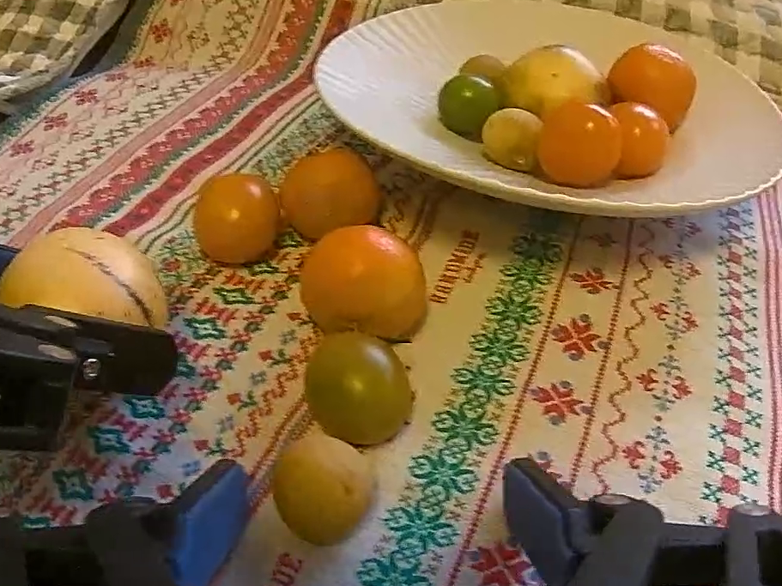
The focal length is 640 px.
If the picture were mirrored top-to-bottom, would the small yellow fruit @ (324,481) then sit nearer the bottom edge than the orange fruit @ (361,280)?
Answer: no
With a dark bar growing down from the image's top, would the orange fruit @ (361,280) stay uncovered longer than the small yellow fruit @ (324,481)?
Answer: no
